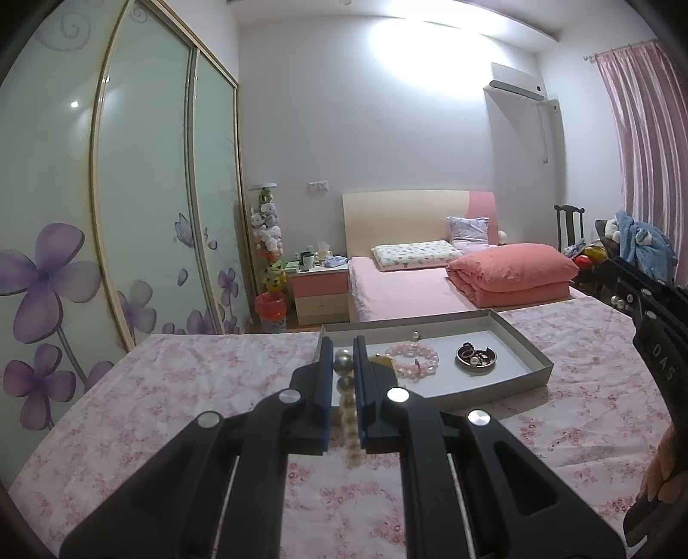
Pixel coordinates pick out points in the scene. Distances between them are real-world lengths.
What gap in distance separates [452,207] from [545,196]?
4.354 ft

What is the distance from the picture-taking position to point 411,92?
1.940m

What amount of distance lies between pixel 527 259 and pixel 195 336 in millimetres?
1465

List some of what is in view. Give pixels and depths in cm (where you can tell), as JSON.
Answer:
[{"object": "tray", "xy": [533, 348], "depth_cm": 31.1}, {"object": "red bin", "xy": [270, 308], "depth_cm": 197.0}, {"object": "white pearl necklace", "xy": [349, 413]}, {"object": "pink bead bracelet", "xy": [415, 359]}, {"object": "flowered sliding wardrobe", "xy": [129, 194], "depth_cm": 78.7}, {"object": "folded pink quilt", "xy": [512, 275], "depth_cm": 111.1}]

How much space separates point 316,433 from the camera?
65 millimetres

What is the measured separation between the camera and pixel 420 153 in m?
2.110

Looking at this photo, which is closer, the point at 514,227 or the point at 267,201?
the point at 267,201

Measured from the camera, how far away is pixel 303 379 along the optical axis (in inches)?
3.51

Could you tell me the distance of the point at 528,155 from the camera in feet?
6.869

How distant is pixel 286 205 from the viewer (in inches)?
86.78

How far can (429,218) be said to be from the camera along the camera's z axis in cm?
218.9

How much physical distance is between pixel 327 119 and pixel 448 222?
1.401 meters

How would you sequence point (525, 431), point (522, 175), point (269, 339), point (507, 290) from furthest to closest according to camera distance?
point (522, 175)
point (507, 290)
point (269, 339)
point (525, 431)

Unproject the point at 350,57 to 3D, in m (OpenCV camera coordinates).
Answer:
(0.067, -2.090, 1.824)

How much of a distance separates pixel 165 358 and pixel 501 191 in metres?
2.829

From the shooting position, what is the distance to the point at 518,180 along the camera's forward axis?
2.169m

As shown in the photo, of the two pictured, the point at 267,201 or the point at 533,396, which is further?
the point at 267,201

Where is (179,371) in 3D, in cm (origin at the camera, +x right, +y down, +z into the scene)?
(-28.5, 15.8, 37.8)
